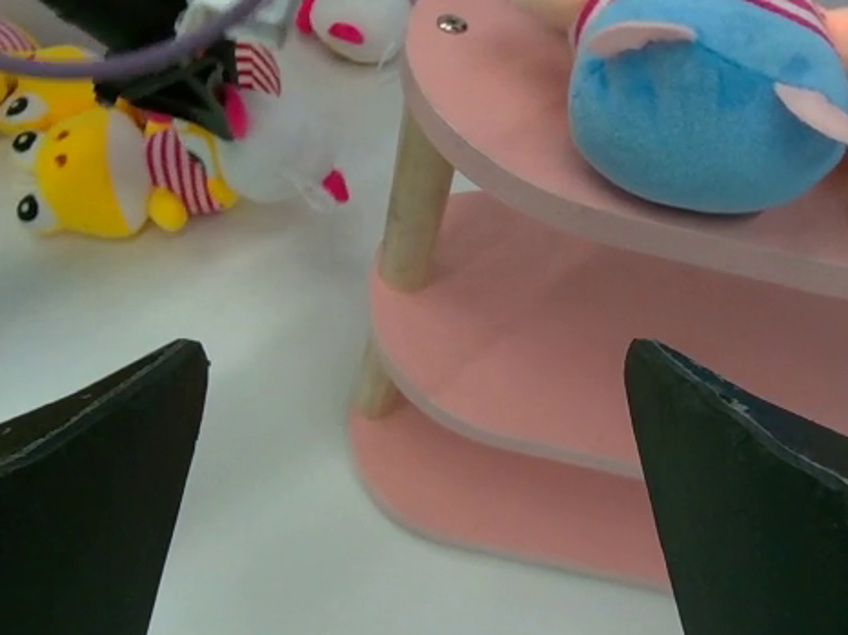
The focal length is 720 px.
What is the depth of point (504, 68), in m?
0.28
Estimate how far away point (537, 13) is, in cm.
24.3
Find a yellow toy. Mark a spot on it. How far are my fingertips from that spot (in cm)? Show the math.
Where the fingertips would meet: pixel (415, 354), depth ≈ 14.9 cm
Yellow toy: pixel (108, 177), depth ≈ 58.6 cm
Ahead = object depth - fingertip depth = 58.6 - 14.9 = 43.7 cm
Right of the fingertips ≈ -26.4 cm
Down from the fingertips ≈ -8.6 cm
Total distance = sqrt(ahead^2 + right^2 + down^2) = sqrt(43.7^2 + (-26.4)^2 + (-8.6)^2) = 51.8 cm
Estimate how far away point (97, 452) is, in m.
0.10
